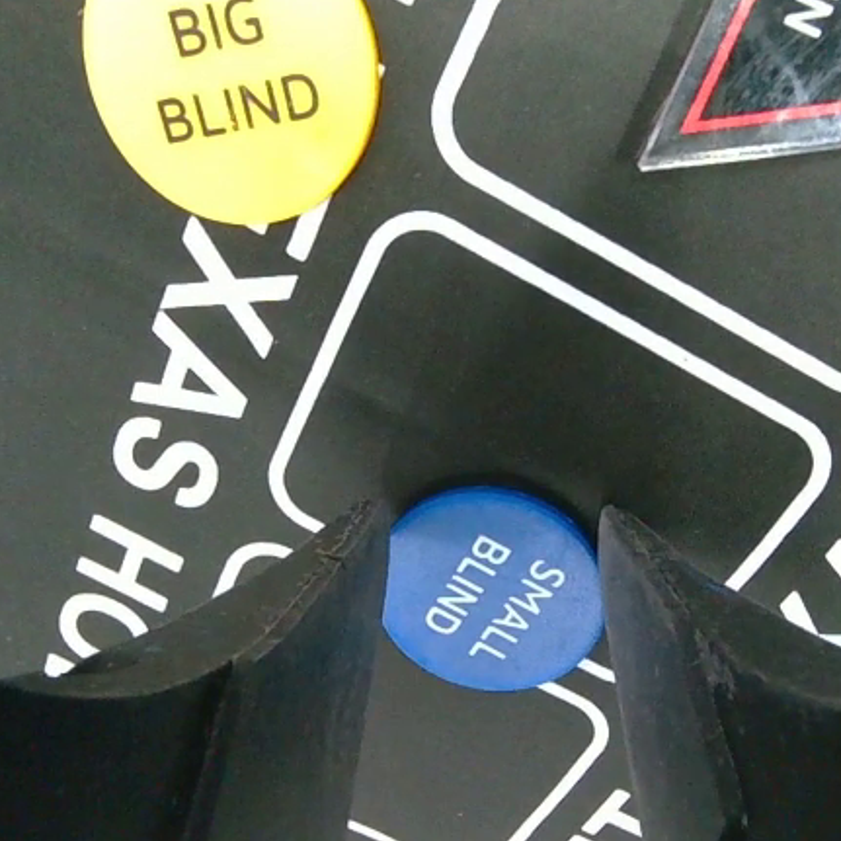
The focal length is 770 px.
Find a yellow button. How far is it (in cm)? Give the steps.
Pixel: (231, 63)
Endpoints: (90, 89), (377, 89)
Apparent size = 377 - 90 = 287 px
Actual size ≈ 4.9 cm
Depth = focal length × actual size / apparent size = 770 × 4.9 / 287 = 13.1 cm
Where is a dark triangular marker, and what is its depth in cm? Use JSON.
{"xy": [820, 51], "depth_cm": 10.9}
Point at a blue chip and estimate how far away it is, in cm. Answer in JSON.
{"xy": [496, 588], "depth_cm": 15.6}
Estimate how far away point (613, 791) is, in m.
0.181
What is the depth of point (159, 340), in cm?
14.8
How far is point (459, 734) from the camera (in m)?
0.180
